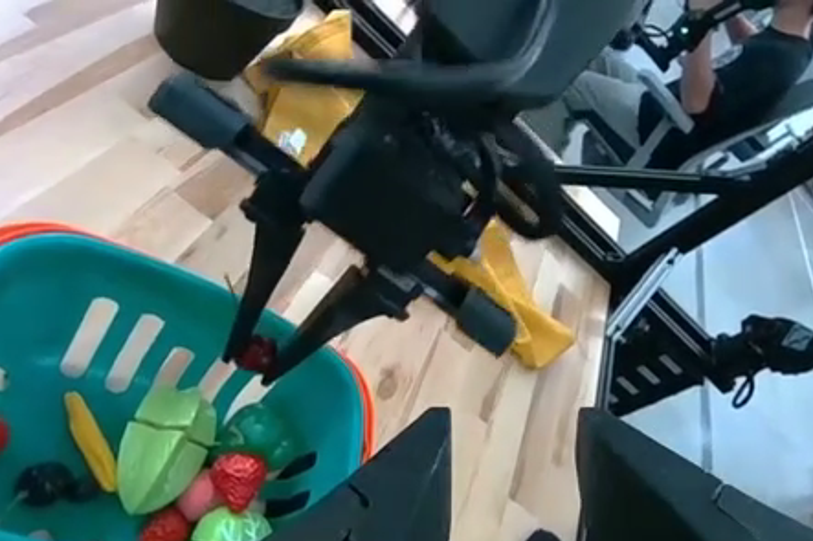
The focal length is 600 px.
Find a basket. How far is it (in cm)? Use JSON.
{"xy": [65, 314], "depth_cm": 34.8}
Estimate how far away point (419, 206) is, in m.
0.208
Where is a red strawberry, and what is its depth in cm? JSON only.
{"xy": [239, 470], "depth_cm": 35.4}
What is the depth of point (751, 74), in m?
1.838
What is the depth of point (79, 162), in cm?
43.4
